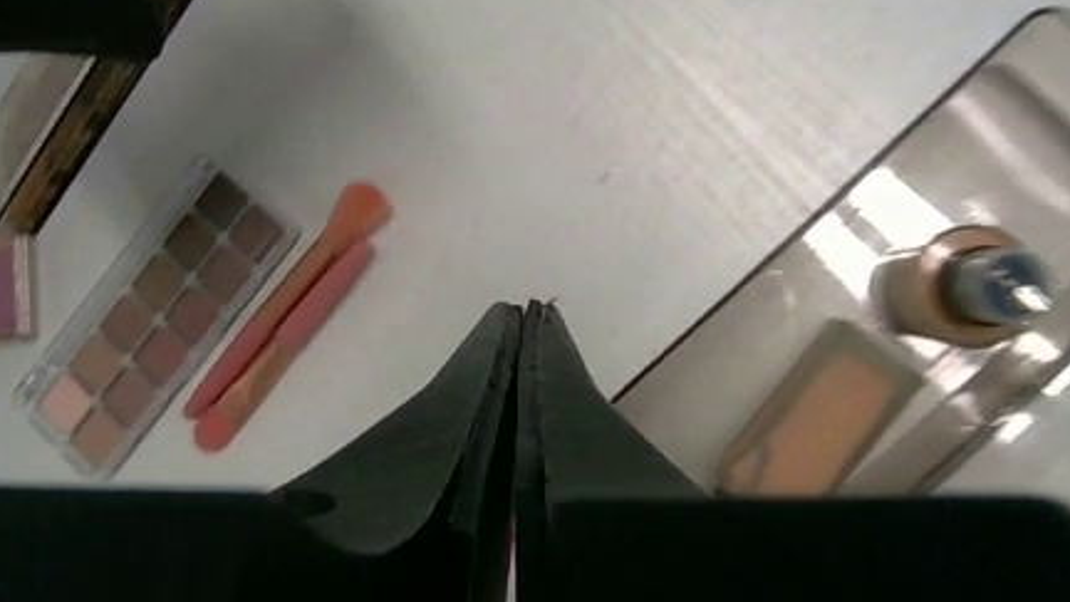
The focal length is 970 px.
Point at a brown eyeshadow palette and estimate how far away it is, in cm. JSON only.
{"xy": [199, 261], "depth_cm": 38.6}
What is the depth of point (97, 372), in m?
0.39
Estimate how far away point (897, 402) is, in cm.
30.8
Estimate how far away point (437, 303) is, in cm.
37.0
